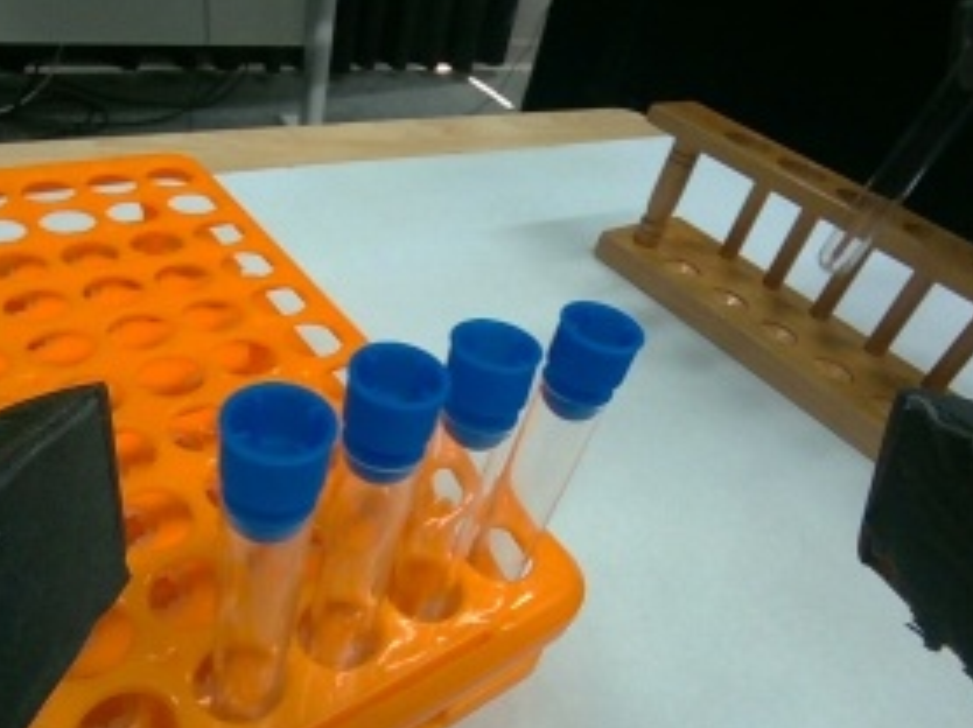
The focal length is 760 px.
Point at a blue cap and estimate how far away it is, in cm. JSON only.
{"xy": [278, 421], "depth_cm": 10.5}
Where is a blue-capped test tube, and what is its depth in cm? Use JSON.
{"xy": [596, 341], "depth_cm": 14.0}
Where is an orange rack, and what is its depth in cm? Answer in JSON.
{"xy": [61, 274], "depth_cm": 23.6}
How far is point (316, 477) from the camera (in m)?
0.104
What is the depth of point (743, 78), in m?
1.177
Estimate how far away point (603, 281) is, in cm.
39.9
